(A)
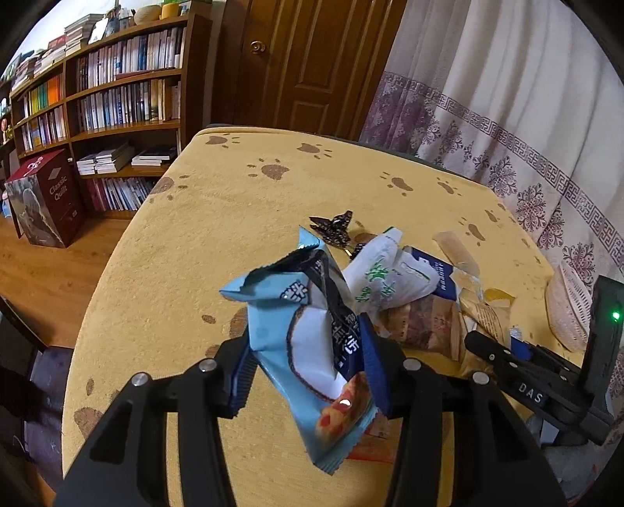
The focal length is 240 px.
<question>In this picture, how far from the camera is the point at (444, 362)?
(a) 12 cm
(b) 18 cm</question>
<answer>(b)</answer>
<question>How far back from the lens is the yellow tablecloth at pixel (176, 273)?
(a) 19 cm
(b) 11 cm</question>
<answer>(a)</answer>
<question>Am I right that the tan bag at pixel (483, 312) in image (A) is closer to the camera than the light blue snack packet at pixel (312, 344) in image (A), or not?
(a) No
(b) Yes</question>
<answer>(a)</answer>
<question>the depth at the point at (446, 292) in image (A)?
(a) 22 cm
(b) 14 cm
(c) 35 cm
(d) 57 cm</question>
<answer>(a)</answer>
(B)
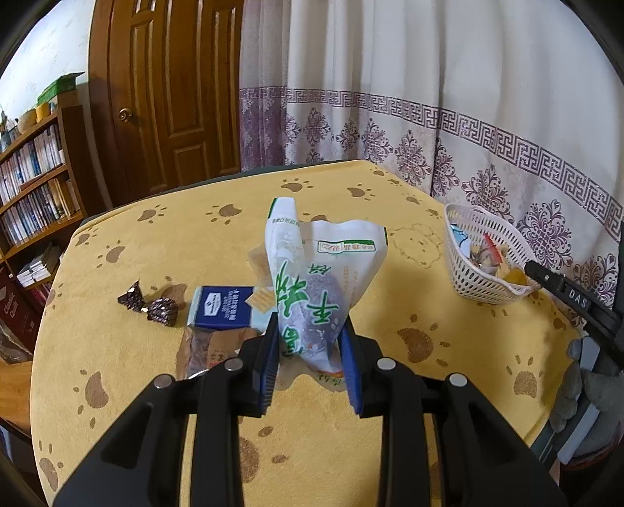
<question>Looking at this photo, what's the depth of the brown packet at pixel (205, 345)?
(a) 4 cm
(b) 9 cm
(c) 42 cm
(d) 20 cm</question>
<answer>(d)</answer>
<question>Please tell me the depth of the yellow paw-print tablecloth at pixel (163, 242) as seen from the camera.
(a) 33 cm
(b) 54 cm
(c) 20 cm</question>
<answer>(a)</answer>
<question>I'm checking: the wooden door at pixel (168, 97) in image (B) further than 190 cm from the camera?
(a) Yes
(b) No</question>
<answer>(b)</answer>
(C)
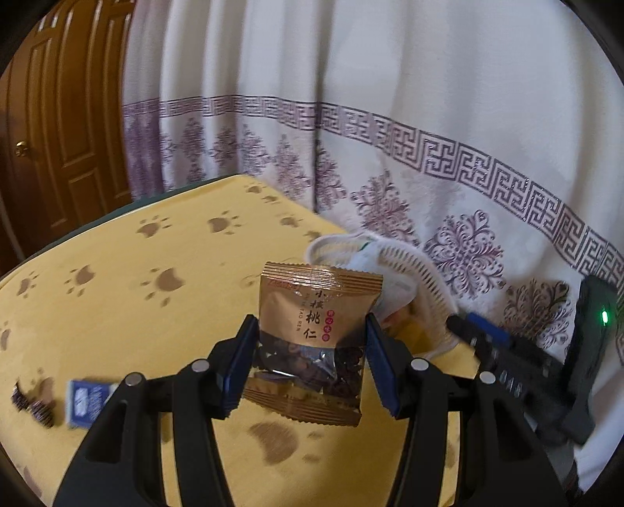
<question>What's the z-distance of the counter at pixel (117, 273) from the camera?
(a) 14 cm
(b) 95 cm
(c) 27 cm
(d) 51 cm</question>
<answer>(c)</answer>
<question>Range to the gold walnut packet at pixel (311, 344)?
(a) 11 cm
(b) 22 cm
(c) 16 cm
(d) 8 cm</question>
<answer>(a)</answer>
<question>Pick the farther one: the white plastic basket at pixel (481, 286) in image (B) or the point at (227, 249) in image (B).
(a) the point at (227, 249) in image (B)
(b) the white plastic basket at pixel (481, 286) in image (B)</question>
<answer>(a)</answer>
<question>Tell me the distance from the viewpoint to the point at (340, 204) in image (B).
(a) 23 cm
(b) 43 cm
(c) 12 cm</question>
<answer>(b)</answer>
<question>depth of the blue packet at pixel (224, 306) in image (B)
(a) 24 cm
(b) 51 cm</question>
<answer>(a)</answer>
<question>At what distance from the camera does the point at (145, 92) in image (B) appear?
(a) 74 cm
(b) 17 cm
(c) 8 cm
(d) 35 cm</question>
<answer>(a)</answer>
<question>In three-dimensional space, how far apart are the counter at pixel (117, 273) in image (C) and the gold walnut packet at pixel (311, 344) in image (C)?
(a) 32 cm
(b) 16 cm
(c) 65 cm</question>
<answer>(a)</answer>
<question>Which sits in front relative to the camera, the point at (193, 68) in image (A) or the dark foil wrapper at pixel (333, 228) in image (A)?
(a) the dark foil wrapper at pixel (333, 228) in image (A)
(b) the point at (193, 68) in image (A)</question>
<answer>(a)</answer>
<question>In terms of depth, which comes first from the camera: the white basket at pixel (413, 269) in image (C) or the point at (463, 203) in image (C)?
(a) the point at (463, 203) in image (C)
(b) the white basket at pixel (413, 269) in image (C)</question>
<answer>(a)</answer>
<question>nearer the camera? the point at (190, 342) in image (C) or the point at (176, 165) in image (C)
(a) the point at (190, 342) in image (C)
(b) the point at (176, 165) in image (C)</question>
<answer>(a)</answer>
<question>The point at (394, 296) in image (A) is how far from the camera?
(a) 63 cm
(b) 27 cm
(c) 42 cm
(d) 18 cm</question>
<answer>(d)</answer>
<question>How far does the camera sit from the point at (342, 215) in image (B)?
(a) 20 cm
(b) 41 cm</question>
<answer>(b)</answer>
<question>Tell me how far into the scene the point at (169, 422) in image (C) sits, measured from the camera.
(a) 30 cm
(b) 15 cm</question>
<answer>(b)</answer>
